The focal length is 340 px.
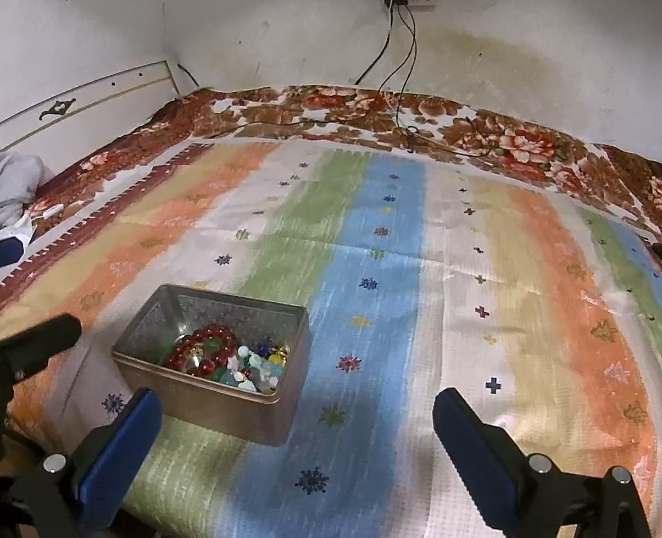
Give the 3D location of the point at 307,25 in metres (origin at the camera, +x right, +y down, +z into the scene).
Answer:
(-0.060, -0.896, 0.995)

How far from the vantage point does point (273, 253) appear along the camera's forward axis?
443 mm

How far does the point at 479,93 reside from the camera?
0.97 metres

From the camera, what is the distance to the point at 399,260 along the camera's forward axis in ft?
1.43

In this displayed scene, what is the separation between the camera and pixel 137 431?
3.10 inches

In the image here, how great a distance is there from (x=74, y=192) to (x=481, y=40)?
1280 mm

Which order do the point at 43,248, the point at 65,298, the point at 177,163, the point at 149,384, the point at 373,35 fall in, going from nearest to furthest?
1. the point at 149,384
2. the point at 65,298
3. the point at 43,248
4. the point at 177,163
5. the point at 373,35

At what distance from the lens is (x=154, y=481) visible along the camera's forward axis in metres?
0.20

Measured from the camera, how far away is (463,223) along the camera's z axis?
1.707 feet

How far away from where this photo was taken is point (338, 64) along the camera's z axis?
1.07 meters

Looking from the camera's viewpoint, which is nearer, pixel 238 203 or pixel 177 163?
pixel 238 203

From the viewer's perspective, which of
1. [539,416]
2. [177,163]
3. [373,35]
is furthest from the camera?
[373,35]

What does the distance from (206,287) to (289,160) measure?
0.42 meters

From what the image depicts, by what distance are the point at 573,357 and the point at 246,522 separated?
1.233ft

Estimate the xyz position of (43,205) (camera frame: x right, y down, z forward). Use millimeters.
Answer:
(-656, -168, 562)

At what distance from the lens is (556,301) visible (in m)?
0.39

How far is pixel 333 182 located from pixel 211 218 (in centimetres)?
23.8

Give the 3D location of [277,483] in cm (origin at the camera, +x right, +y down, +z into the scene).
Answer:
(-3.6, 15.7, 20.9)

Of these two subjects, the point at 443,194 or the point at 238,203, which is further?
the point at 443,194

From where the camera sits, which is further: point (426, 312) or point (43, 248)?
point (43, 248)

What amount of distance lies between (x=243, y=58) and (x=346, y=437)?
136.6cm

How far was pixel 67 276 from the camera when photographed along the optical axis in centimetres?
38.3

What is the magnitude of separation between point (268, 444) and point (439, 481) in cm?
13.7
